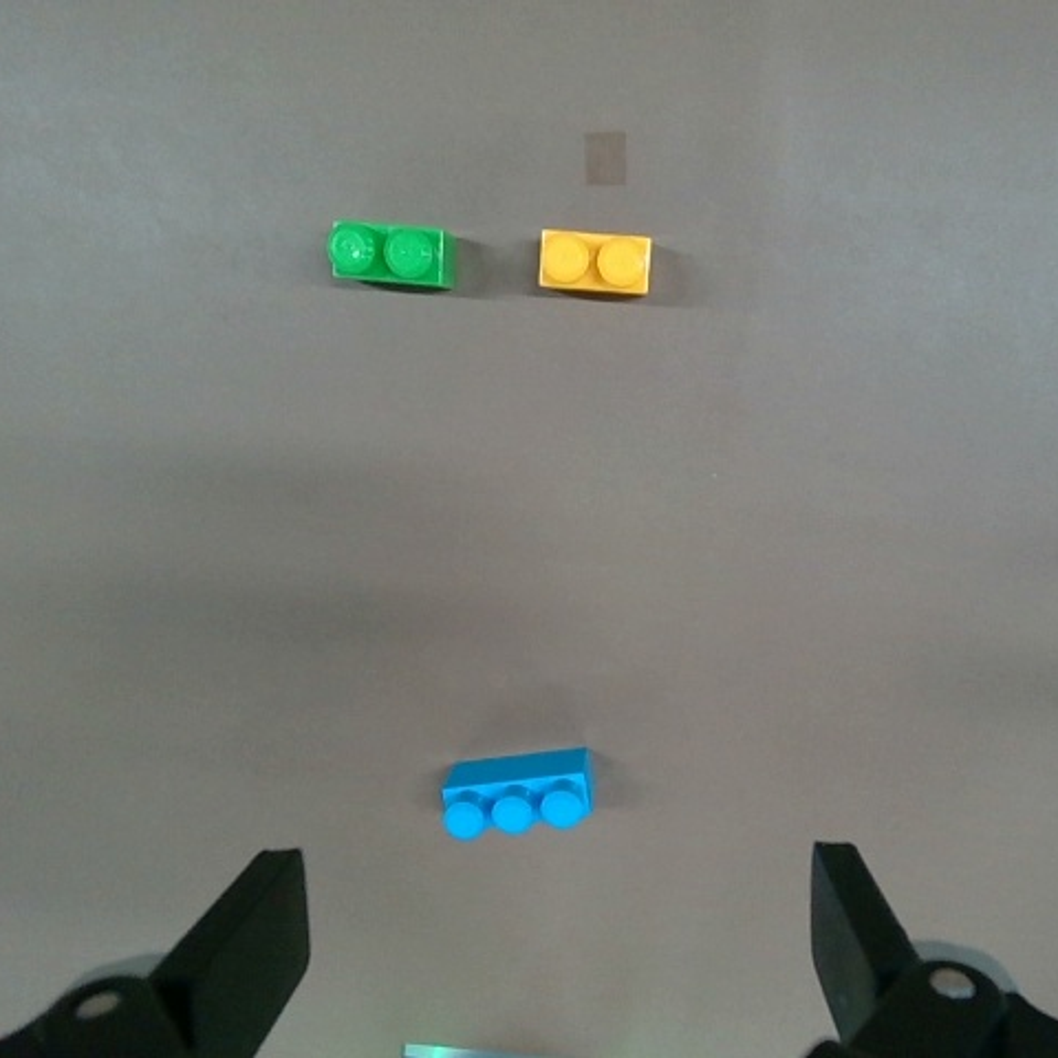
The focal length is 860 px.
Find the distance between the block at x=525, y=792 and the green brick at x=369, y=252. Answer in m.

0.339m

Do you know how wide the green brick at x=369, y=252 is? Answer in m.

0.032m

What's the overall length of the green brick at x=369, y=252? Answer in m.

0.070m

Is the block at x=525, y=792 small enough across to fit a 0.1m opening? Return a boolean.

true

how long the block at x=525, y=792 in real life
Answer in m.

0.096m

